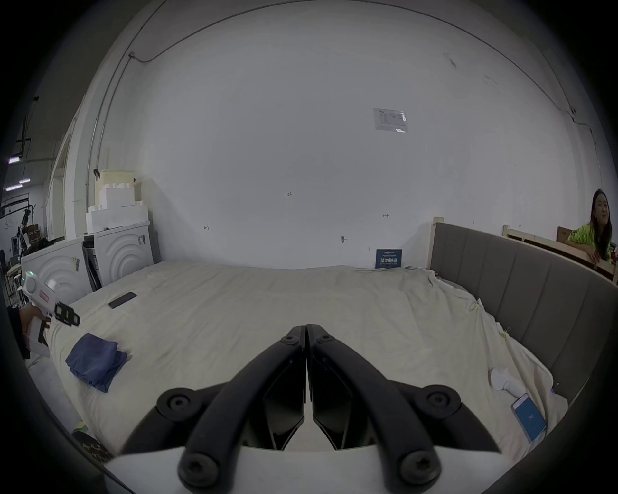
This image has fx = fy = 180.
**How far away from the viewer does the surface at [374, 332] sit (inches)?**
20.1

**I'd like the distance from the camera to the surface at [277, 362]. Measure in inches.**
2.6

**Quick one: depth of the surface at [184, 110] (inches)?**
40.6

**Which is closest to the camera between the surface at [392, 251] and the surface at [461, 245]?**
surface at [461, 245]

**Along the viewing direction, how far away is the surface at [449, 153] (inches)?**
36.4

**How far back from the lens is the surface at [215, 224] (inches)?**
48.1

